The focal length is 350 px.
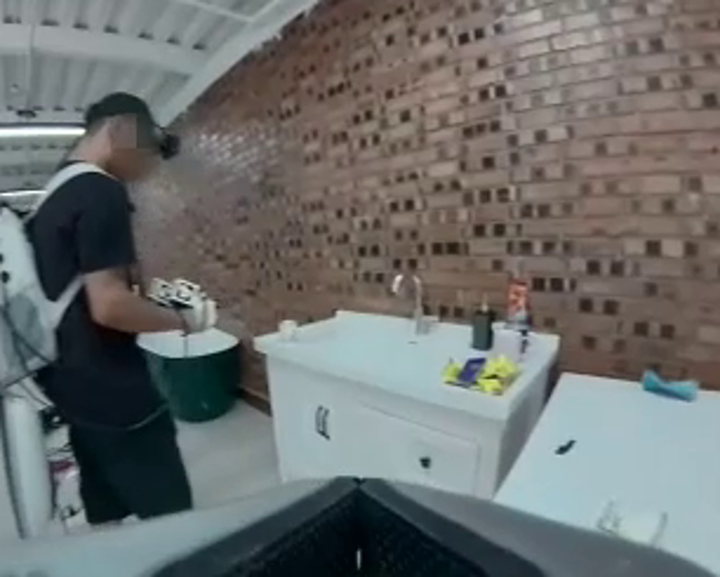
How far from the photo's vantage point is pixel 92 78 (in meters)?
2.65

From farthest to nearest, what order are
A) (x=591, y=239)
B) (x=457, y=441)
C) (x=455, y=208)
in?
(x=455, y=208) > (x=591, y=239) > (x=457, y=441)

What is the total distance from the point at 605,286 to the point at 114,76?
4.09m

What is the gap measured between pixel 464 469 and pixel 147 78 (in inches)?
158.28

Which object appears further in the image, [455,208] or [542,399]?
[455,208]

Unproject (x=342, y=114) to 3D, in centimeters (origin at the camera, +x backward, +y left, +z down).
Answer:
(-158.3, 8.3, -82.5)

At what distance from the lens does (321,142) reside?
66.76 inches

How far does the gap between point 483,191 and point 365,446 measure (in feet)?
3.13

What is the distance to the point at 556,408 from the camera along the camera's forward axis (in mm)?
758

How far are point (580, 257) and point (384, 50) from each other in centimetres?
116.2

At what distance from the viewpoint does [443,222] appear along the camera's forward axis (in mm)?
1316

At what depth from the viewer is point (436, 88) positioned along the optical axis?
1.25 m

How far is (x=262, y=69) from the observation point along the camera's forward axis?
1958 mm

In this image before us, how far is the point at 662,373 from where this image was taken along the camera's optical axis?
865mm

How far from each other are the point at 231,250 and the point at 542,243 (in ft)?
6.59

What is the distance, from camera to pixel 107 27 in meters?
1.99

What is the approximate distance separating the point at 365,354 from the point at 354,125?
1033 mm

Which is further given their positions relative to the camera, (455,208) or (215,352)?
(215,352)

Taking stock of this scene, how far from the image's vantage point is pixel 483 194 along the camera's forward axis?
3.922 feet

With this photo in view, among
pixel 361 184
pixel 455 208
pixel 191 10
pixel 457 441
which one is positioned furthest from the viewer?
pixel 191 10

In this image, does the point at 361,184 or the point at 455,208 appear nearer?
the point at 455,208

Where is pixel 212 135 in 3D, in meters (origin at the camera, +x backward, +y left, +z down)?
(-2.450, 1.106, -1.156)

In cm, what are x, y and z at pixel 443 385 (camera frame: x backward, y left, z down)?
(-87.0, -21.3, 24.6)
